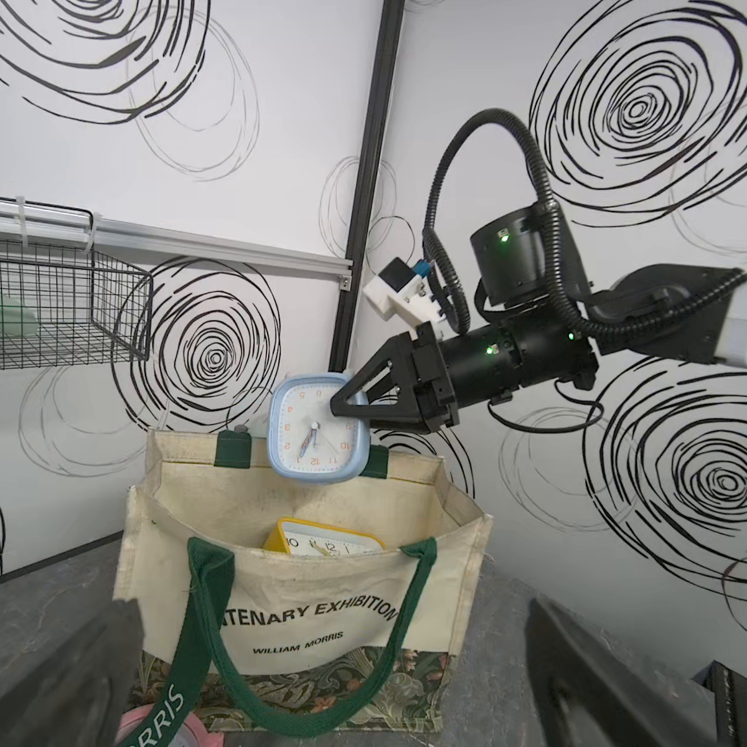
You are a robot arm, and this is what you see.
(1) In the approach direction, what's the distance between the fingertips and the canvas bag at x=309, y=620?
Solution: 16.2 cm
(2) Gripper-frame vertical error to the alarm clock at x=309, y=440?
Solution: down: 11.9 cm
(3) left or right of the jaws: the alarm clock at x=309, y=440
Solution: left
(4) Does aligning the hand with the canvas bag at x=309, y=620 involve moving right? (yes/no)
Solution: no
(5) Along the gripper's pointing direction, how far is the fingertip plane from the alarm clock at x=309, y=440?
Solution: 23.6 cm
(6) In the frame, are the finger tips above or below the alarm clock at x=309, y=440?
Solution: below
